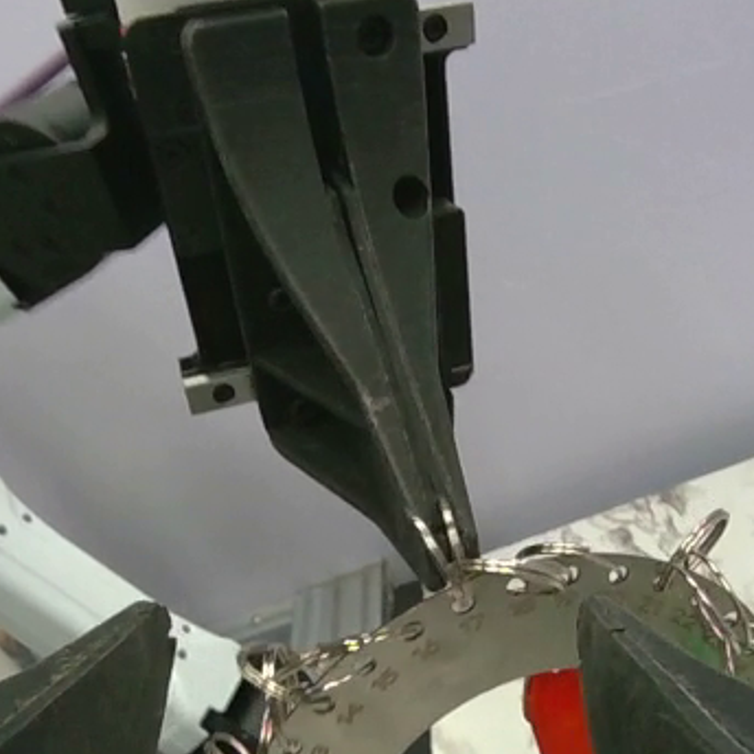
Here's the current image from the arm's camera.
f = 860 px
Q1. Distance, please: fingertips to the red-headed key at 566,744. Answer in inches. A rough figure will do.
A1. 2 inches

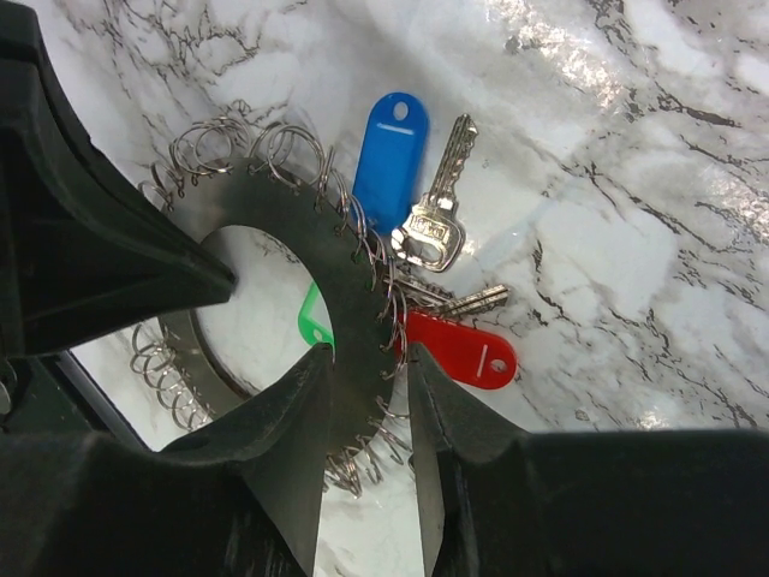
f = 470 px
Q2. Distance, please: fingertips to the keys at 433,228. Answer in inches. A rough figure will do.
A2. 2 inches

